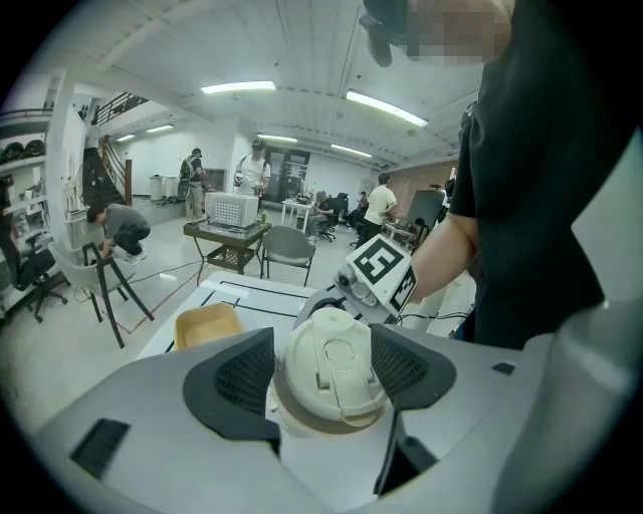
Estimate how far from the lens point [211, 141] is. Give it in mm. It's 3191 mm away.
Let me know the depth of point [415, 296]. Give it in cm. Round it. About 28 cm from the camera.
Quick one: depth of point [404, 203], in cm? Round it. I'd say 407 cm.
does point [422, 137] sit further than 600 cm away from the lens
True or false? False.
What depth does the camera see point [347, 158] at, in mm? Depth: 5220 mm.
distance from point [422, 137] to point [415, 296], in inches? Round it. About 167 in.
